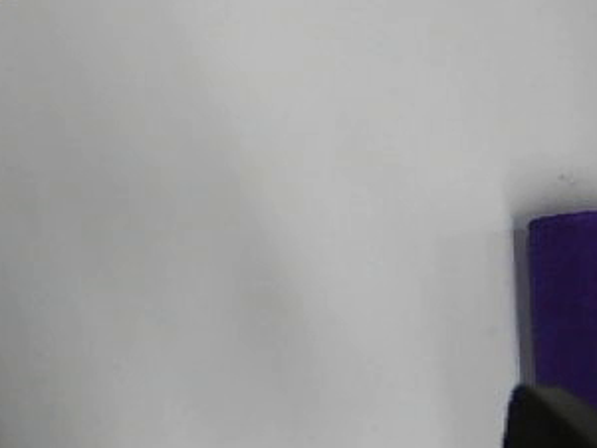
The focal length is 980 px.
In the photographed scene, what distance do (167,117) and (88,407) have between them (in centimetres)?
10.4

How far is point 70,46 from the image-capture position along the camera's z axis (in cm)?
33.9

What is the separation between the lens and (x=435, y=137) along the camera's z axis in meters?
0.372

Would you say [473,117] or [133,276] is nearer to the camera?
[133,276]

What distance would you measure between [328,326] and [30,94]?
0.132 meters

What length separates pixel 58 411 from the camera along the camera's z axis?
31.7cm

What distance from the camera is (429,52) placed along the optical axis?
0.378 m

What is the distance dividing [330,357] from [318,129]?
3.25 inches

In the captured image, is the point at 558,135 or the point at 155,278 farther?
the point at 558,135

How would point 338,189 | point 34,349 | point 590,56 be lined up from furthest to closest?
point 590,56
point 338,189
point 34,349

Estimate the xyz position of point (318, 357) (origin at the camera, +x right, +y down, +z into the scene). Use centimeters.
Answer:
(0.7, 4.7, 34.5)

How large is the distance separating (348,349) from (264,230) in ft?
0.167

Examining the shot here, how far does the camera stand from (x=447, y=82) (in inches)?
14.89

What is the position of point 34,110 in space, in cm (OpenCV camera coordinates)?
(-9.1, -4.0, 33.2)

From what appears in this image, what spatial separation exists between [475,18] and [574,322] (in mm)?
120

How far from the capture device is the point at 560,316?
36.8cm

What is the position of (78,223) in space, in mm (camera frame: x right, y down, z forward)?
(-75, 0, 329)

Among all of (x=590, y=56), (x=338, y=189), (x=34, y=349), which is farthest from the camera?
(x=590, y=56)

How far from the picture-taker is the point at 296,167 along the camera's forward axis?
0.355m

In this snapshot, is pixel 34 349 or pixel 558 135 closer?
pixel 34 349

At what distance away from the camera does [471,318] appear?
363 millimetres

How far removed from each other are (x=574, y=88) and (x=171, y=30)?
159 mm

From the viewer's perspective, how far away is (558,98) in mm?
390
